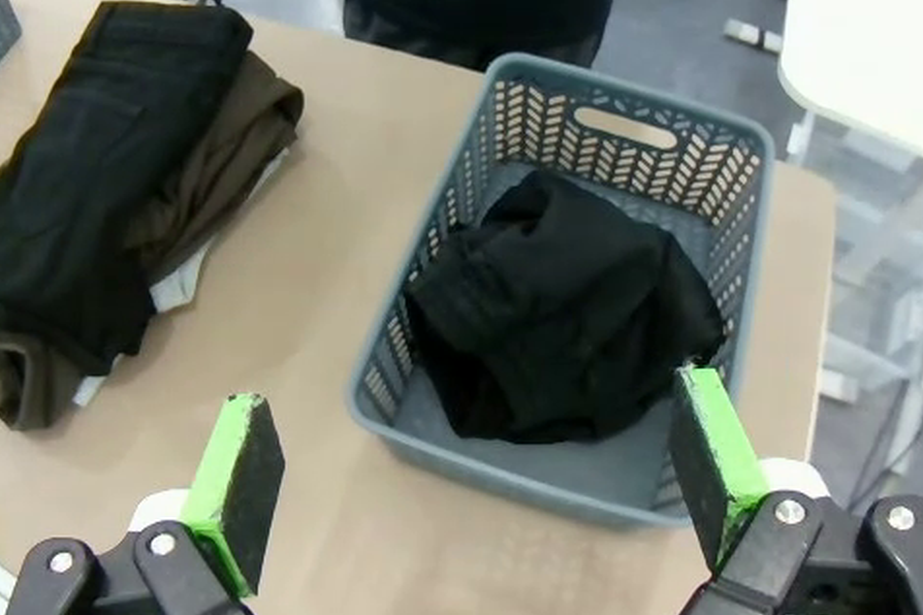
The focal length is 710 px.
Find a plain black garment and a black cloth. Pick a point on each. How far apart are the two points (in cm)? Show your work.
Plain black garment: at (33, 260), depth ≈ 44.7 cm
Black cloth: at (555, 313), depth ≈ 42.3 cm
Difference across the image ≈ 38.4 cm
Depth difference = 44.7 − 42.3 = 2.4 cm
Distance = √(difference across the image² + depth difference²) = √(38.4² + 2.4²) = 38.5 cm
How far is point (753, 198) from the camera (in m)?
0.50
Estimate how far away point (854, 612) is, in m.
0.09
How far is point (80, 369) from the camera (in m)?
0.47
